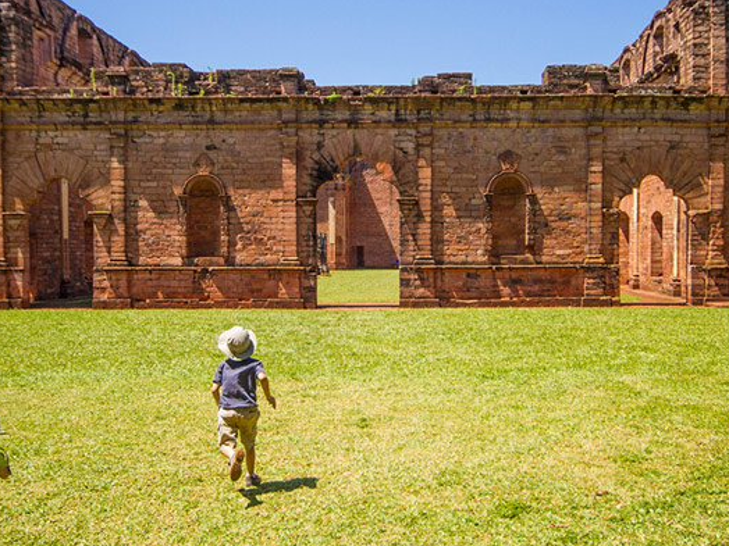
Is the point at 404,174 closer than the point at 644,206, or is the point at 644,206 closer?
the point at 404,174

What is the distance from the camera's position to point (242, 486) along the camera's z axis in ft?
17.4

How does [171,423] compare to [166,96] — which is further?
[166,96]

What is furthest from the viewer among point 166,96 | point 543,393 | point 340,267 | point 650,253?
point 340,267

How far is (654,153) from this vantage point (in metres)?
17.0

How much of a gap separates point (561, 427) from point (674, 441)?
1.04 meters

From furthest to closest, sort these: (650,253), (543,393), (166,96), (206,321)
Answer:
(650,253) > (166,96) > (206,321) > (543,393)

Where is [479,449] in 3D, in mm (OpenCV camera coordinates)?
(1001, 1521, 5912)

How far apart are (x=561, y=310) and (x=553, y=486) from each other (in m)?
11.8

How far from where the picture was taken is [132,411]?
7.65 meters

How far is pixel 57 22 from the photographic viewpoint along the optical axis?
21.7m

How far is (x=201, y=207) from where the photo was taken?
63.3ft

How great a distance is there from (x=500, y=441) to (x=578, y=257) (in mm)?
12036

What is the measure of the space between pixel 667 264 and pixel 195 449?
1942cm

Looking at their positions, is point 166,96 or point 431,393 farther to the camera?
point 166,96

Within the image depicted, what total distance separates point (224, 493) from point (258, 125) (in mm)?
14065

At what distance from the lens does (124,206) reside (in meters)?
18.6

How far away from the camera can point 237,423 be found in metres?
5.20

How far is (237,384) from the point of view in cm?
521

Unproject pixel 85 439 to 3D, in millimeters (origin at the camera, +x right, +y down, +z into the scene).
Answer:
(-2478, 1506, 6666)

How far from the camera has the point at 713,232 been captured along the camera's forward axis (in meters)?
16.8

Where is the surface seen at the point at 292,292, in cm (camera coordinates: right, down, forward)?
(-175, 49, 1799)

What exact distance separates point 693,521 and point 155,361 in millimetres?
8112
